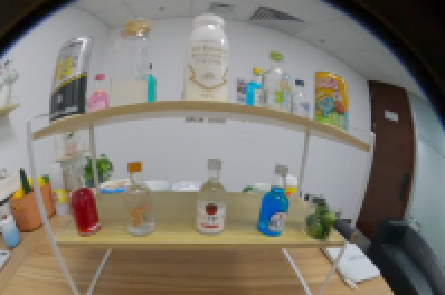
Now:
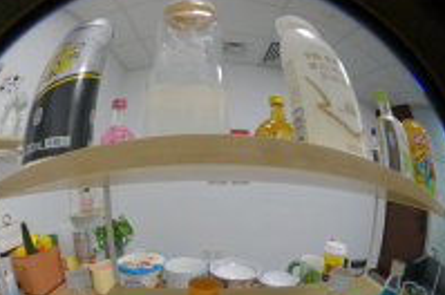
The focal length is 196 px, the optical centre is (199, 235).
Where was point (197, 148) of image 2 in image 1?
[124, 110]
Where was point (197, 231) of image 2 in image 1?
[175, 165]
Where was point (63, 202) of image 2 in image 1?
[49, 149]
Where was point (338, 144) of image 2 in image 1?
[196, 95]
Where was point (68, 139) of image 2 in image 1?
[75, 107]
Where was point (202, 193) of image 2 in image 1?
[179, 130]
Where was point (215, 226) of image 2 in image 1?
[192, 161]
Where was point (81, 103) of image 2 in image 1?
[80, 90]
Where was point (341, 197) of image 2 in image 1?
[318, 145]
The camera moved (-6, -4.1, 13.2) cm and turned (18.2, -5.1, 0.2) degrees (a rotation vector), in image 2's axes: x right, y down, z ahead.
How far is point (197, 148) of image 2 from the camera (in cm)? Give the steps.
Match in image 1: (124, 110)
Lens distortion: too large to triangulate
Depth ≈ 6.2 cm
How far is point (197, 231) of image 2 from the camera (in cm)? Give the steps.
Match in image 1: (175, 165)
Lens distortion: small
Without the rotation = (175, 165) rotated by (-18.2, 5.1, -0.2) degrees = (193, 230)
Disparity in x = 193 − 197 = -4 px, too small to triangulate
Depth ≈ 196.1 cm
